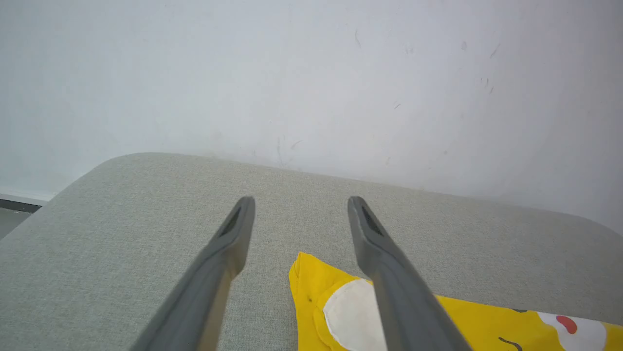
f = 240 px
closest to lens, the garment at (486, 323) or pixel (359, 154): garment at (486, 323)
distance from camera to pixel (228, 133) (cm): 54.8
pixel (481, 37) distance from viewpoint (cm): 42.5
